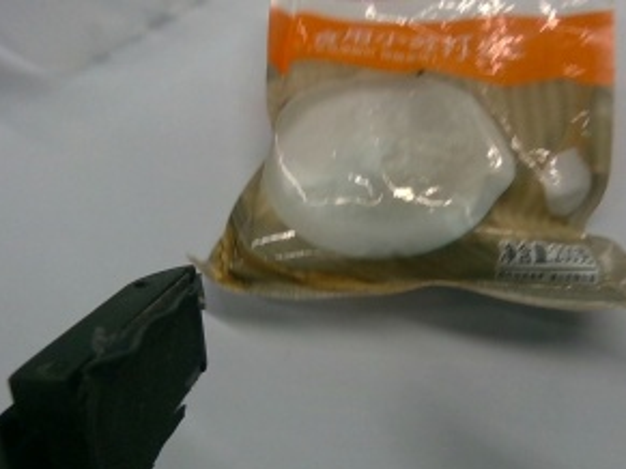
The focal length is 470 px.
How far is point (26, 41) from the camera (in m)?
0.268
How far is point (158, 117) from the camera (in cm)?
23.1
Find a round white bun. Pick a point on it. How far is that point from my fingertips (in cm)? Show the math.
Where the fingertips would meet: pixel (414, 285), depth ≈ 11.2 cm
Round white bun: pixel (386, 166), depth ≈ 16.0 cm
Forward = object depth − fingertip depth = 16.0 − 11.2 = 4.8 cm
Right of the fingertips ≈ -0.6 cm
Down from the fingertips ≈ -3.8 cm
Straight-line distance = √(forward² + right² + down²) = √(4.8² + (-0.6)² + (-3.8)²) = 6.2 cm
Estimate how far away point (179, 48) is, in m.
0.265
